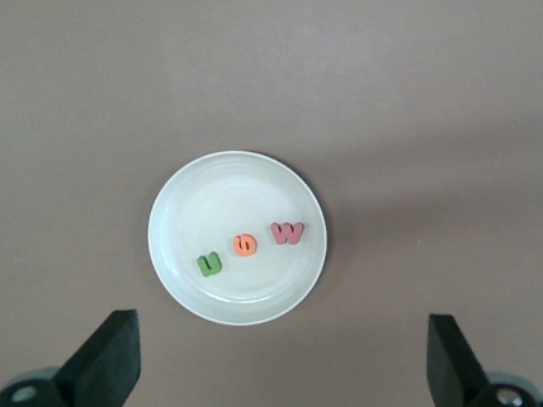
Input: Where is the plate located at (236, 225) left-right relative to the gripper fingers, and how far?
1) left by 8.1 centimetres 2) right by 8.1 centimetres
Output: 1
